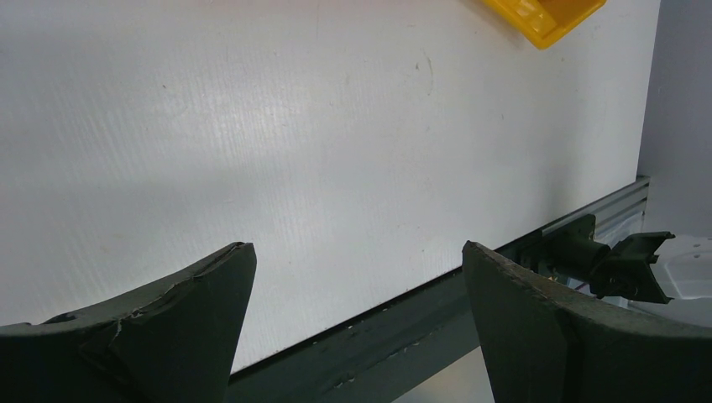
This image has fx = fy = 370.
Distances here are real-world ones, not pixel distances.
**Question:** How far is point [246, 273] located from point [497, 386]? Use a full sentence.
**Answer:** The 3D distance between point [246, 273] and point [497, 386] comes to 96 millimeters.

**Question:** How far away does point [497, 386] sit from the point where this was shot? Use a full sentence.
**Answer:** Seen from the camera, point [497, 386] lies at a depth of 112 millimeters.

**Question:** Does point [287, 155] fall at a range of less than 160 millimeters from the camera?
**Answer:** no

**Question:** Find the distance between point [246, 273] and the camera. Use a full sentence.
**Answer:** Point [246, 273] lies at roughly 141 millimeters from the camera.

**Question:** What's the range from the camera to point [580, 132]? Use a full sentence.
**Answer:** The distance between the lens and point [580, 132] is 524 millimeters.

